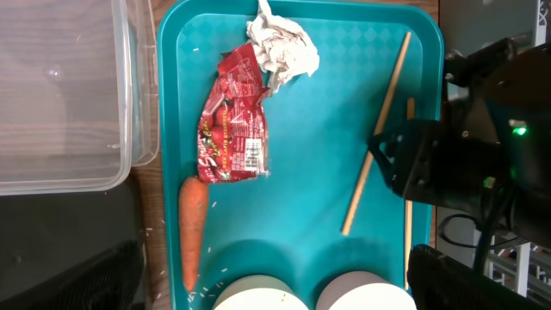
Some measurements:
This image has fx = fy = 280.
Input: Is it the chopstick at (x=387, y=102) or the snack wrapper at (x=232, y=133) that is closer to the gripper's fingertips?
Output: the snack wrapper
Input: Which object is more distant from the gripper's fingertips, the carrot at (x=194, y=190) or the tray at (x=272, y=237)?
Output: the tray
